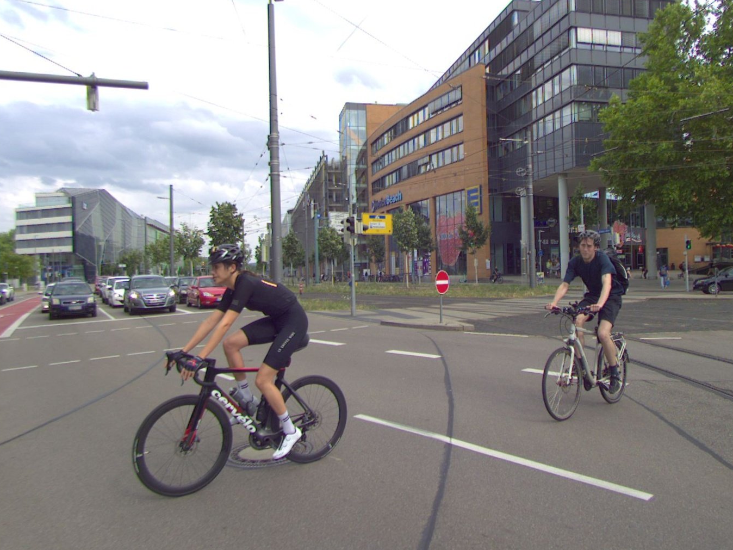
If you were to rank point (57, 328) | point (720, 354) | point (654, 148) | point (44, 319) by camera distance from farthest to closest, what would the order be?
point (654, 148) > point (44, 319) > point (57, 328) > point (720, 354)

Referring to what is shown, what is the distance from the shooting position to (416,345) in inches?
421

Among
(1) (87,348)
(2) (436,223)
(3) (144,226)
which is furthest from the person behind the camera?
(3) (144,226)

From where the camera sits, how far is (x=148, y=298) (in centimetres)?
2201

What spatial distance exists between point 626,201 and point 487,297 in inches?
757

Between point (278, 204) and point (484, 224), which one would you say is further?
point (484, 224)

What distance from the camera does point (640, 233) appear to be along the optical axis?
75674 mm

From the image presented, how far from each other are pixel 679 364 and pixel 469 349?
134 inches

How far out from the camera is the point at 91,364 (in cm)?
999

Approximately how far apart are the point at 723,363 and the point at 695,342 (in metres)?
2.37

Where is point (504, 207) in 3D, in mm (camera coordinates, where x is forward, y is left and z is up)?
(61533, -15990, 7493)

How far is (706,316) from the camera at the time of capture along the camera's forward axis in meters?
15.4

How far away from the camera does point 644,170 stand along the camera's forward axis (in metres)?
35.8

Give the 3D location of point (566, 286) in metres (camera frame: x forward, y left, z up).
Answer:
(5.91, -2.23, -0.12)

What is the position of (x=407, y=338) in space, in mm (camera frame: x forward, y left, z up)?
(11586, -879, -1303)

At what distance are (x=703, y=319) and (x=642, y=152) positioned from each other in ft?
80.7

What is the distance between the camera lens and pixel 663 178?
37586 millimetres

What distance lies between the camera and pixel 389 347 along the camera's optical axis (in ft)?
34.4

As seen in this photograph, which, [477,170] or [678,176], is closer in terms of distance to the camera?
[678,176]

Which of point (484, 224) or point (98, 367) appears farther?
point (484, 224)

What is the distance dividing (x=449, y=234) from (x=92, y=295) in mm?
47295

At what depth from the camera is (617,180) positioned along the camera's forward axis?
3902cm

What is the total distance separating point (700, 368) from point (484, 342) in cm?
391
